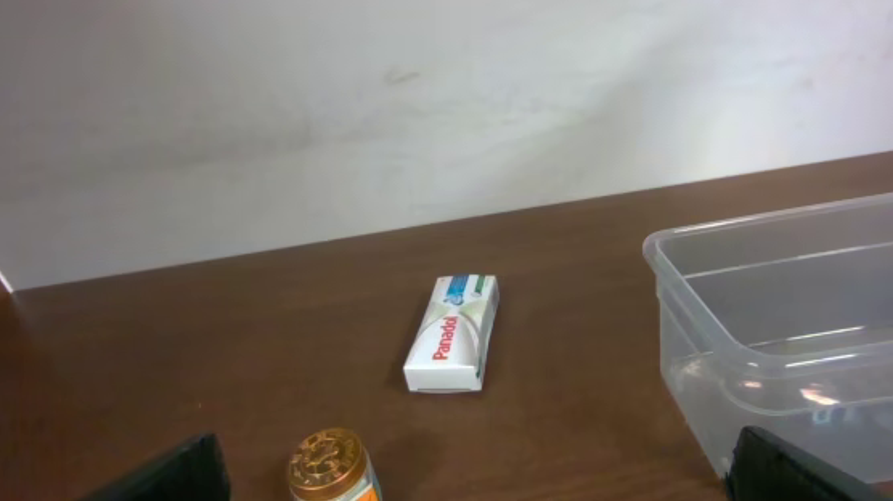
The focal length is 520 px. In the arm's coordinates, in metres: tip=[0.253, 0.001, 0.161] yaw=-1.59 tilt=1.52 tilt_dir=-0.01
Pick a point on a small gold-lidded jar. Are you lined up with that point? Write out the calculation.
Small gold-lidded jar: pixel (336, 485)
Spot straight below the gripper: below the picture
Offset right in the picture ≈ -0.086 m
Offset up in the picture ≈ 0.100 m
Picture right, in the arm's axes = (cos(yaw), sin(yaw)) = (cos(-1.59), sin(-1.59)) = (-0.019, -1.000)
Picture up, in the arm's axes = (-sin(yaw), cos(yaw)) = (1.000, -0.019)
Move = offset right × picture right + offset up × picture up = -0.086 × (-0.019, -1.000) + 0.100 × (1.000, -0.019) = (0.102, 0.084) m
Goal = tip + move = (0.253, 0.001) + (0.102, 0.084) = (0.355, 0.085) m
Length of the move = √(0.102² + 0.084²) = 0.132 m
Lined up (within 0.02 m)? 0.132 ≥ 0.02, so no
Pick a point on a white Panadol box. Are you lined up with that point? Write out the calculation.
White Panadol box: pixel (455, 331)
Spot straight below the gripper: below the picture
Offset right in the picture ≈ -0.039 m
Offset up in the picture ≈ 0.243 m
Picture right, in the arm's axes = (cos(yaw), sin(yaw)) = (cos(-1.59), sin(-1.59)) = (-0.019, -1.000)
Picture up, in the arm's axes = (-sin(yaw), cos(yaw)) = (1.000, -0.019)
Move = offset right × picture right + offset up × picture up = -0.039 × (-0.019, -1.000) + 0.243 × (1.000, -0.019) = (0.244, 0.034) m
Goal = tip + move = (0.253, 0.001) + (0.244, 0.034) = (0.497, 0.035) m
Length of the move = √(0.244² + 0.034²) = 0.246 m
Lined up (within 0.02 m)? 0.246 ≥ 0.02, so no
